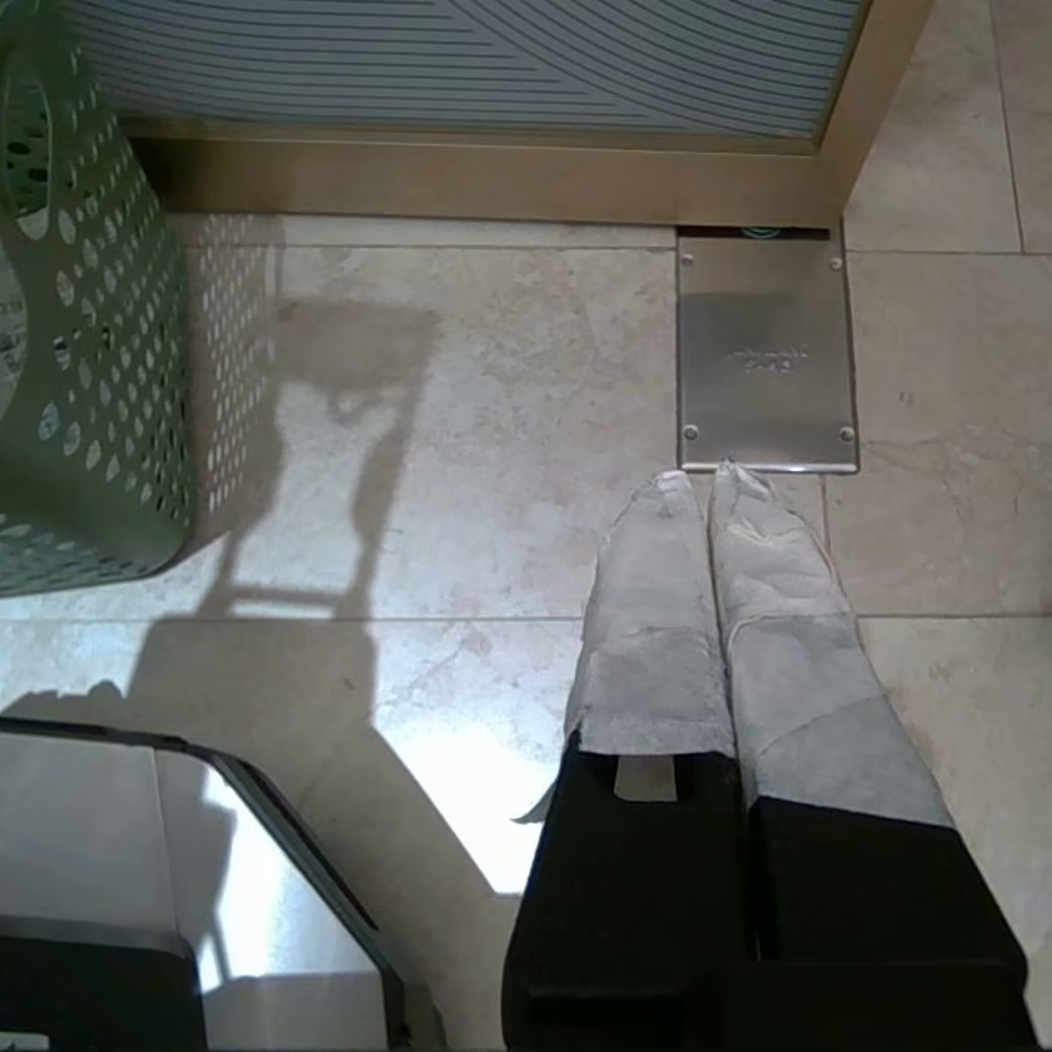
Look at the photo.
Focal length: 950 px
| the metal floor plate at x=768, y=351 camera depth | 79 cm |
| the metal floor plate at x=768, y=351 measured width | 15 cm |
